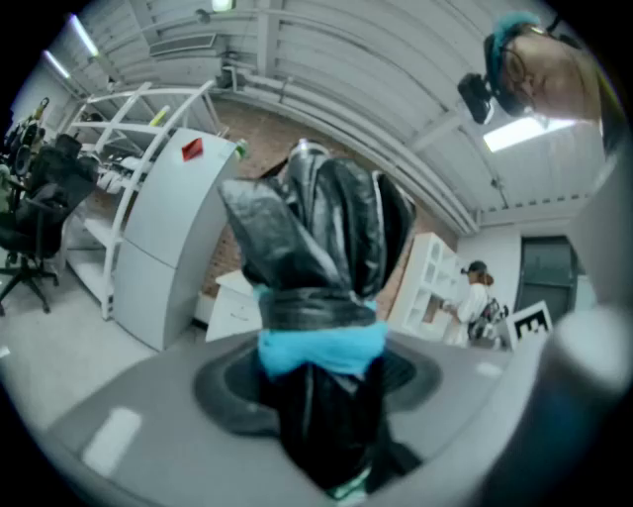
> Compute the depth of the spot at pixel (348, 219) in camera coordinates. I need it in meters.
0.087 meters from the camera.
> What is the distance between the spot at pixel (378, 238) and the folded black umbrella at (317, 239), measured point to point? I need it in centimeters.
They're about 3.6 centimeters apart.
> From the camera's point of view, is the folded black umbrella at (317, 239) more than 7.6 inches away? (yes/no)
no
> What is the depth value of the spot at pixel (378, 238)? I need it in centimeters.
About 8.4 centimeters from the camera.
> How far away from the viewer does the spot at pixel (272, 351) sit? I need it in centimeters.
The spot at pixel (272, 351) sits about 7.4 centimeters away.
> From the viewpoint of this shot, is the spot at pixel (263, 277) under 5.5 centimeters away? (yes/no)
no
